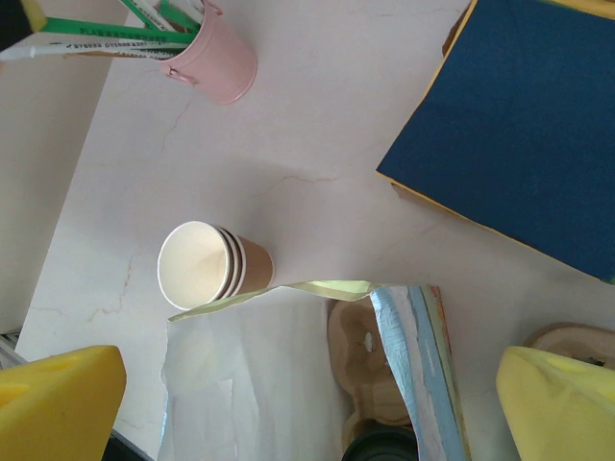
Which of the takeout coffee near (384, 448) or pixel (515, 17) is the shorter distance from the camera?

The takeout coffee near (384, 448)

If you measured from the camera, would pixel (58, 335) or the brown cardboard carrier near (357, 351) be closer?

The brown cardboard carrier near (357, 351)

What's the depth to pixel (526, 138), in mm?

320 millimeters

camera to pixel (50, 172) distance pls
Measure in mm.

669 millimeters

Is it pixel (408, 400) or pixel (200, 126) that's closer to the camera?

Pixel (408, 400)

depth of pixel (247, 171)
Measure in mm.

503 millimeters

